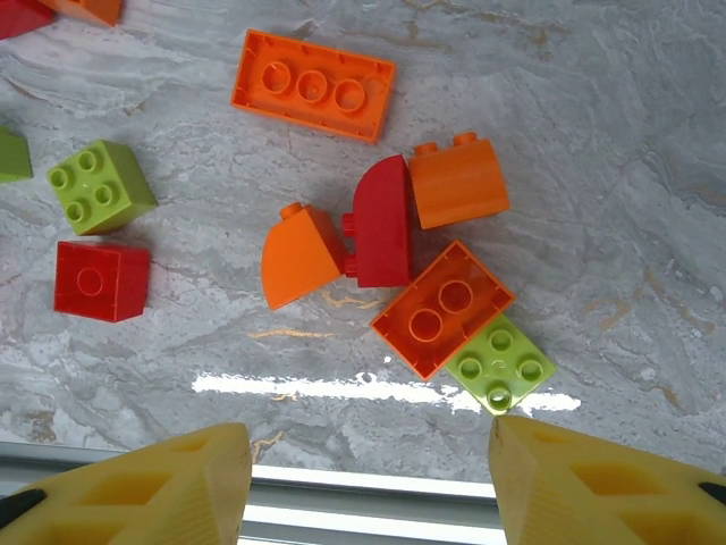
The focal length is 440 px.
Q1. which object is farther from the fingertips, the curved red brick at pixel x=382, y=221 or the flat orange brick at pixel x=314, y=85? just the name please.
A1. the flat orange brick

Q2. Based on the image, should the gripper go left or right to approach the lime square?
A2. right

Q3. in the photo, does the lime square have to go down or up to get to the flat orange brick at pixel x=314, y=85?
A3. up

